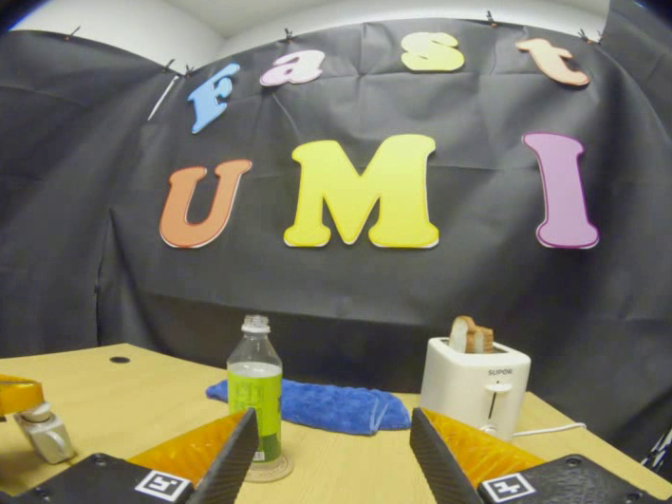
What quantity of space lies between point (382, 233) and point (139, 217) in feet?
2.567

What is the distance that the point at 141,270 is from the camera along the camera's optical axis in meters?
0.780

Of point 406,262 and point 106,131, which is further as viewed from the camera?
point 106,131

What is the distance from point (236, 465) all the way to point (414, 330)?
1.539 feet

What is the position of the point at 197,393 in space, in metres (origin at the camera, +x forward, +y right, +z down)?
(0.449, -0.251, 0.280)

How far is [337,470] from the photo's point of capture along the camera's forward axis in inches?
10.21

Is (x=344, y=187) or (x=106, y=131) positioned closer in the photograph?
(x=344, y=187)

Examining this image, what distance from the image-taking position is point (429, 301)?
516 mm

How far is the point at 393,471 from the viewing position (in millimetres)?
256

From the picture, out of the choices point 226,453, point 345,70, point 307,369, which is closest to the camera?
point 226,453

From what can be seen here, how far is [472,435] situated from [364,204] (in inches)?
21.45

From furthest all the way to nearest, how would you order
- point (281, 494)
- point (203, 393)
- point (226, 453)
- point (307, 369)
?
point (307, 369) → point (203, 393) → point (281, 494) → point (226, 453)

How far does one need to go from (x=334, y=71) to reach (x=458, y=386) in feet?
3.036

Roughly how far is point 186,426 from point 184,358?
397 millimetres

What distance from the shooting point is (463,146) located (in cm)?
55.9

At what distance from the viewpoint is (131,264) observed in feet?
2.634

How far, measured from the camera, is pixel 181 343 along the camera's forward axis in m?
0.677

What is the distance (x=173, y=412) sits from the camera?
35.5 centimetres

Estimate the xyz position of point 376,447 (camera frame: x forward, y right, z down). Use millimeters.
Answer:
(316, 52, 285)

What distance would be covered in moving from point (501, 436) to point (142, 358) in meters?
0.766

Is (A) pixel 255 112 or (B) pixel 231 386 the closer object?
(B) pixel 231 386

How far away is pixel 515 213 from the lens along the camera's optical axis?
477mm

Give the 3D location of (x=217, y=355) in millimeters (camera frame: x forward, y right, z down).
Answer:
(636, -279, 269)
